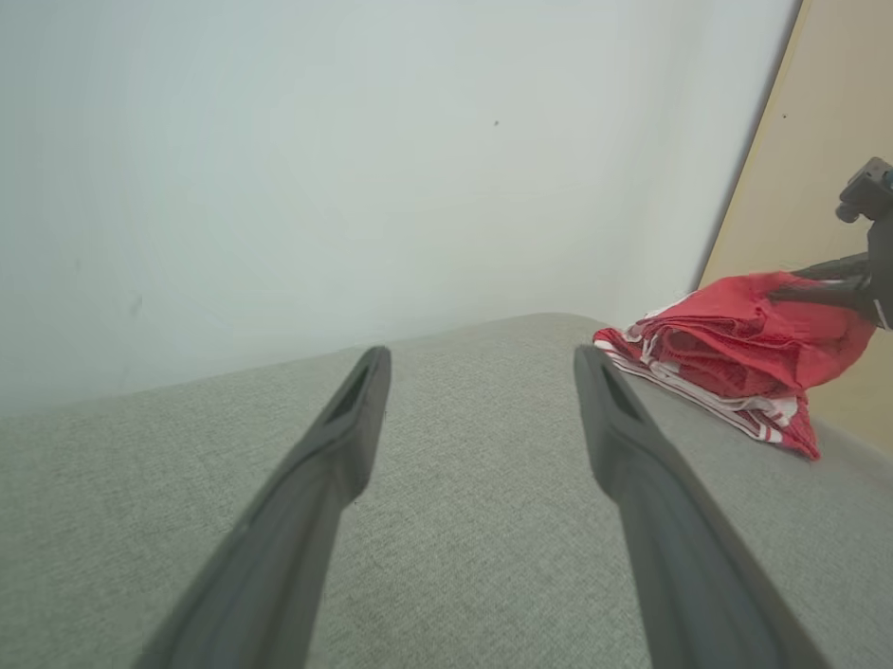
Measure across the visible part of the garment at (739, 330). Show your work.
Physical size: about 12.4 cm
Edges: (701, 405), (770, 273)
Size in pixels = sqrt((770 - 701)^2 + (405 - 273)^2) = 149 px
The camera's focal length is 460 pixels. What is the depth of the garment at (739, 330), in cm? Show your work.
Depth = focal length * physical size / size in pixels = 460 * 12.4 / 149 = 38.3 cm
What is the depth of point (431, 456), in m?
0.245
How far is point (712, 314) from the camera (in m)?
0.364
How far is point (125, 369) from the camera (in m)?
0.386
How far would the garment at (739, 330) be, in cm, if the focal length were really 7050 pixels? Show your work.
Depth = focal length * physical size / size in pixels = 7050 * 12.4 / 149 = 586.7 cm
